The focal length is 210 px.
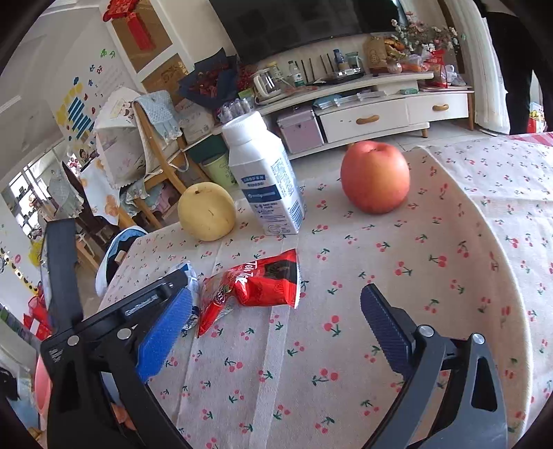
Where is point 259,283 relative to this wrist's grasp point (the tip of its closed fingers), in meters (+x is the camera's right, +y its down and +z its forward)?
(-0.016, 0.006, 0.032)

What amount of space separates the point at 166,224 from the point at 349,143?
1.466 m

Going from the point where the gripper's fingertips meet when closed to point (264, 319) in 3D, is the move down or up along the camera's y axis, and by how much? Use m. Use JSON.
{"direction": "down", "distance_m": 0.044}

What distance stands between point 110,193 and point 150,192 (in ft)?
1.256

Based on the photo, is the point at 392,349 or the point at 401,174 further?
the point at 401,174

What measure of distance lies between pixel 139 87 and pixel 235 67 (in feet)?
2.986

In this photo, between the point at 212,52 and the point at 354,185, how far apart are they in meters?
1.561

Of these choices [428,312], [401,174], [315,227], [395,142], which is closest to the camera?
[428,312]

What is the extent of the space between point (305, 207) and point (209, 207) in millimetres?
120

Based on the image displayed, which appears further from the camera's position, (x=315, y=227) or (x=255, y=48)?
(x=255, y=48)

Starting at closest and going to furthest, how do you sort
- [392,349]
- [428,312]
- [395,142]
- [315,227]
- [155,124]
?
[392,349], [428,312], [315,227], [155,124], [395,142]

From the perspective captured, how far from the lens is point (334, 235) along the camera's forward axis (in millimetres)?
216

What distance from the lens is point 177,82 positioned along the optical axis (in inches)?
42.93

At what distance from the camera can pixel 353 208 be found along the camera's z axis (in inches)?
9.15

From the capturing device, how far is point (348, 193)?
219 millimetres

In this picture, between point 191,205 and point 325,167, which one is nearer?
point 191,205

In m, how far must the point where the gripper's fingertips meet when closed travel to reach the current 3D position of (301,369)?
0.070

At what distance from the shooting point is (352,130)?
110.6 centimetres

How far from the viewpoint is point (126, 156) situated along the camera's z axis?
1.094 m

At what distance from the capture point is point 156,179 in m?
1.209

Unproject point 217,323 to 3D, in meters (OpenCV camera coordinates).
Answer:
(-0.060, 0.094, 0.191)

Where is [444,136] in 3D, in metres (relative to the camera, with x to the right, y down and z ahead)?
(1.079, -0.598, 0.962)

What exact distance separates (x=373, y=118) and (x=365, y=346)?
1.251m

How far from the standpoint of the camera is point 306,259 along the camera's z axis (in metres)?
0.209

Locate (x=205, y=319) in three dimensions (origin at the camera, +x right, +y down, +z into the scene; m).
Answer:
(-0.065, 0.081, 0.170)

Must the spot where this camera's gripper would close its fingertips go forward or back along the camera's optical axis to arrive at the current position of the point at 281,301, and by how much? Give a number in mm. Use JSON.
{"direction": "forward", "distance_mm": 23}

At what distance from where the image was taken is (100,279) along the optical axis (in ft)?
1.248
